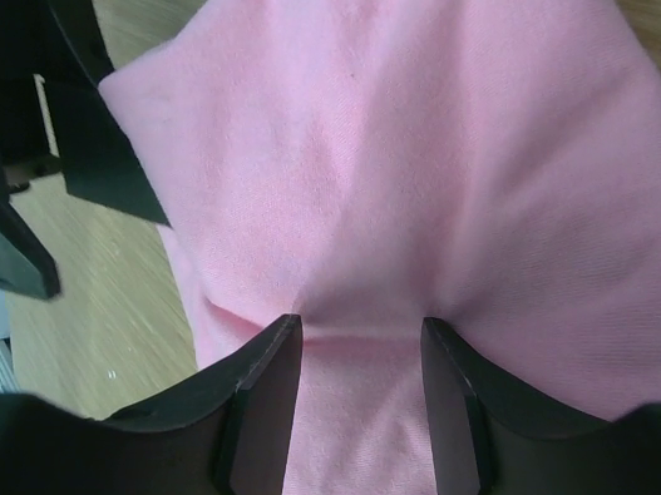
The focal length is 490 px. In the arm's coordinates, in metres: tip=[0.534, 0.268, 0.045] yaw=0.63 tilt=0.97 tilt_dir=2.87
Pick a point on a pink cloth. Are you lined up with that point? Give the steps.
Pink cloth: pixel (379, 149)
Spot straight below the gripper: (358, 326)
Error right in the image ≈ 0.014 m
Error up in the image ≈ 0.051 m
Image right, in the arm's axes = (cos(yaw), sin(yaw)) = (cos(0.63), sin(0.63)) = (0.808, 0.589)
Image up, in the arm's axes = (-sin(yaw), cos(yaw)) = (-0.589, 0.808)
Move = error right × image right + error up × image up = 0.014 × (0.808, 0.589) + 0.051 × (-0.589, 0.808) = (-0.019, 0.049) m
Goal = tip + move = (0.534, 0.268) + (-0.019, 0.049) = (0.515, 0.317) m
Distance to move = √((-0.019)² + 0.049²) = 0.053 m
Lined up (within 0.02 m)? 0.053 ≥ 0.02, so no
